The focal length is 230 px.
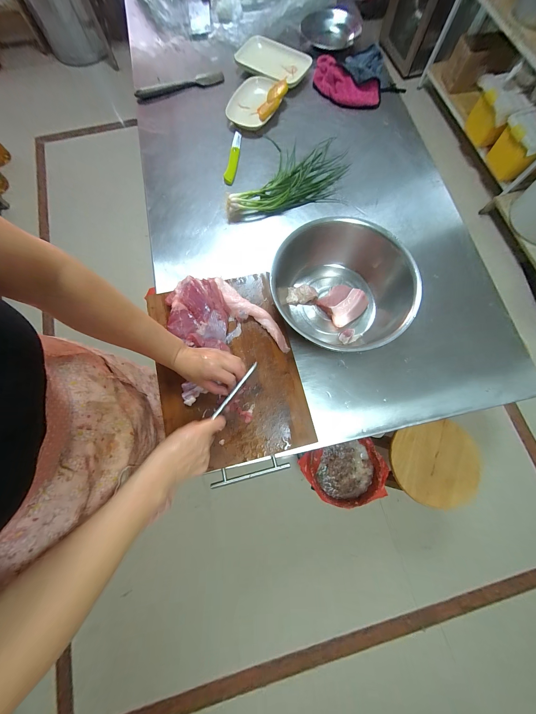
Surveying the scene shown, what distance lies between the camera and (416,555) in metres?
1.028

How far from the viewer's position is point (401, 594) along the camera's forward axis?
973 millimetres

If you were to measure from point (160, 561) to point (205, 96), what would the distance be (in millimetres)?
1753

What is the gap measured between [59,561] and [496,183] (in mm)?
2212

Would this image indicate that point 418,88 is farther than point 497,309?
Yes

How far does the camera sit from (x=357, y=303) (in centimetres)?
48.2

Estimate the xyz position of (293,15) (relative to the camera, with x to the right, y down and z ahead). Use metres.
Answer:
(0.087, -1.157, 0.791)

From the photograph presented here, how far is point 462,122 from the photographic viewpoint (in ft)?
4.692

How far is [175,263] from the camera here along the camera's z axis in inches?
22.77

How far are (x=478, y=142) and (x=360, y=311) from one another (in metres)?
1.763

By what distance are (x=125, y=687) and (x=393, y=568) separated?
3.706ft

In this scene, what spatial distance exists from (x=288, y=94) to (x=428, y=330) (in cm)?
75.1

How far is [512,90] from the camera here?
1205mm

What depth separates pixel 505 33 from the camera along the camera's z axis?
1257 millimetres

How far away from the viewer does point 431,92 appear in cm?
150.8

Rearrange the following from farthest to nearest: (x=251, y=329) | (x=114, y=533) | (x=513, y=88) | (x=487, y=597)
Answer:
(x=513, y=88) → (x=487, y=597) → (x=251, y=329) → (x=114, y=533)

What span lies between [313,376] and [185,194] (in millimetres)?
553

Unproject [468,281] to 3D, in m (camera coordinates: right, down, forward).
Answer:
(0.454, -0.171, 0.531)

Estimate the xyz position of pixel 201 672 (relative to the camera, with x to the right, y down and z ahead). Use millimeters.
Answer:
(-253, 1207, 895)

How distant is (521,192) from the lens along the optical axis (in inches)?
49.36

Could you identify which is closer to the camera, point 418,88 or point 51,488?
point 51,488

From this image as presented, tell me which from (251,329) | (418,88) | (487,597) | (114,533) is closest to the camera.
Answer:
(114,533)

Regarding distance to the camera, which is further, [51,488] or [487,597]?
[487,597]
